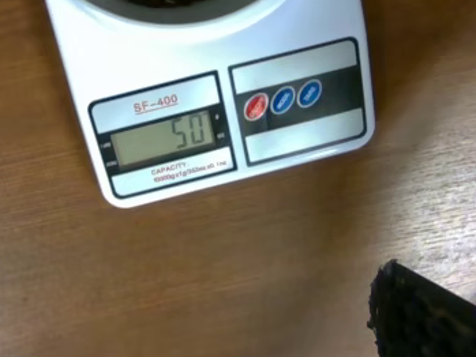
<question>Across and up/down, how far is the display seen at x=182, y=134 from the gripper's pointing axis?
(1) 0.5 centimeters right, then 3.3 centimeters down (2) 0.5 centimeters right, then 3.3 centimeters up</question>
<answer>(1) 0.5 centimeters right, then 3.3 centimeters down</answer>
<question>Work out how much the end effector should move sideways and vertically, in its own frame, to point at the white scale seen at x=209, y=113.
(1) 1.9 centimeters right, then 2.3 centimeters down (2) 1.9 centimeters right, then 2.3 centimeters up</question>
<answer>(1) 1.9 centimeters right, then 2.3 centimeters down</answer>
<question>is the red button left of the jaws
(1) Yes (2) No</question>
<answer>(2) No</answer>
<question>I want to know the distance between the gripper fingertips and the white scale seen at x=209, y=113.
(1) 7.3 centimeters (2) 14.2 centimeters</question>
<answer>(2) 14.2 centimeters</answer>
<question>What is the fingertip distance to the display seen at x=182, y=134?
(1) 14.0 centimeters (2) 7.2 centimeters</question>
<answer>(1) 14.0 centimeters</answer>
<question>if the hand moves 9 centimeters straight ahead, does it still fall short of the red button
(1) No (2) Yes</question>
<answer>(2) Yes</answer>
